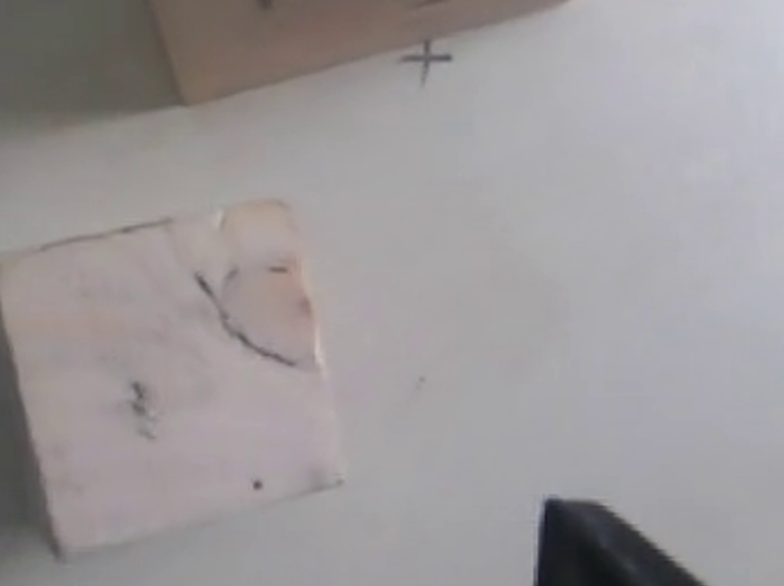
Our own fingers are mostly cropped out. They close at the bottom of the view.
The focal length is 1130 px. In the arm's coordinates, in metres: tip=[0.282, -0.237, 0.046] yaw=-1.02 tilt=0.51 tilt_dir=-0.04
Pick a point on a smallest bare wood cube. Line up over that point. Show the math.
Smallest bare wood cube: at (164, 341)
Where the gripper would land: (203, 539)
Offset right in the picture: about -0.006 m
Offset up in the picture: about 0.025 m
Picture right, in the arm's axes = (cos(yaw), sin(yaw)) = (cos(-1.02), sin(-1.02)) = (0.523, -0.852)
Picture up, in the arm's axes = (-sin(yaw), cos(yaw)) = (0.852, 0.523)
Move = offset right * picture right + offset up * picture up = -0.006 * (0.523, -0.852) + 0.025 * (0.852, 0.523) = (0.018, 0.018) m
Goal = tip + move = (0.282, -0.237) + (0.018, 0.018) = (0.300, -0.219) m
Distance to move = sqrt(0.018^2 + 0.018^2) = 0.025 m
Lined up already (within 0.02 m)? 0.025 >= 0.02, so no
